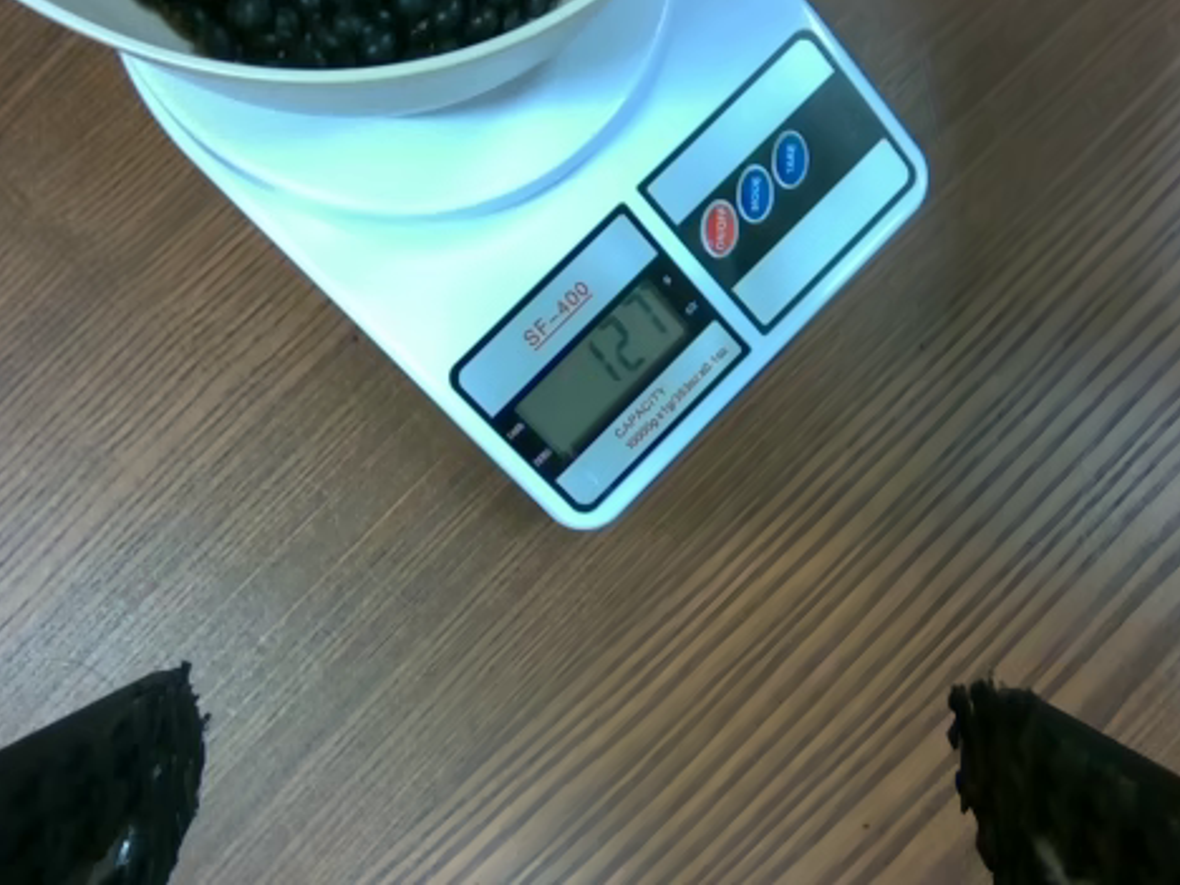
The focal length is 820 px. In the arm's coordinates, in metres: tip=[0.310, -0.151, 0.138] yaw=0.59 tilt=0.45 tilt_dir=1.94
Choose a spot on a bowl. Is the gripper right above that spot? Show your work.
Bowl: at (313, 89)
Where the gripper would land: (543, 537)
Gap right in the image ≈ -0.043 m
Gap up in the image ≈ 0.090 m
Image right, in the arm's axes = (cos(yaw), sin(yaw)) = (cos(0.59), sin(0.59)) = (0.831, 0.556)
Image up, in the arm's axes = (-sin(yaw), cos(yaw)) = (-0.556, 0.831)
Move = gap right × image right + gap up × image up = -0.043 × (0.831, 0.556) + 0.090 × (-0.556, 0.831) = (-0.086, 0.051) m
Target = tip + move = (0.310, -0.151) + (-0.086, 0.051) = (0.224, -0.100) m
Distance to move = √((-0.086)² + 0.051²) = 0.100 m
Lined up (within 0.02 m)? 0.100 ≥ 0.02, so no
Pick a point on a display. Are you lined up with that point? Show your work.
Display: at (639, 331)
Where the gripper would land: (543, 537)
Gap right in the image ≈ 0.026 m
Gap up in the image ≈ 0.060 m
Image right, in the arm's axes = (cos(yaw), sin(yaw)) = (cos(0.59), sin(0.59)) = (0.831, 0.556)
Image up, in the arm's axes = (-sin(yaw), cos(yaw)) = (-0.556, 0.831)
Move = gap right × image right + gap up × image up = 0.026 × (0.831, 0.556) + 0.060 × (-0.556, 0.831) = (-0.012, 0.064) m
Target = tip + move = (0.310, -0.151) + (-0.012, 0.064) = (0.298, -0.087) m
Distance to move = √((-0.012)² + 0.064²) = 0.065 m
Lined up (within 0.02 m)? 0.065 ≥ 0.02, so no
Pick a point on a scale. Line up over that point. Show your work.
Scale: at (583, 238)
Where the gripper would land: (543, 537)
Gap right in the image ≈ 0.009 m
Gap up in the image ≈ 0.084 m
Image right, in the arm's axes = (cos(yaw), sin(yaw)) = (cos(0.59), sin(0.59)) = (0.831, 0.556)
Image up, in the arm's axes = (-sin(yaw), cos(yaw)) = (-0.556, 0.831)
Move = gap right × image right + gap up × image up = 0.009 × (0.831, 0.556) + 0.084 × (-0.556, 0.831) = (-0.039, 0.075) m
Target = tip + move = (0.310, -0.151) + (-0.039, 0.075) = (0.271, -0.076) m
Distance to move = √((-0.039)² + 0.075²) = 0.085 m
Lined up to begin with (within 0.02 m)? 0.085 ≥ 0.02, so no
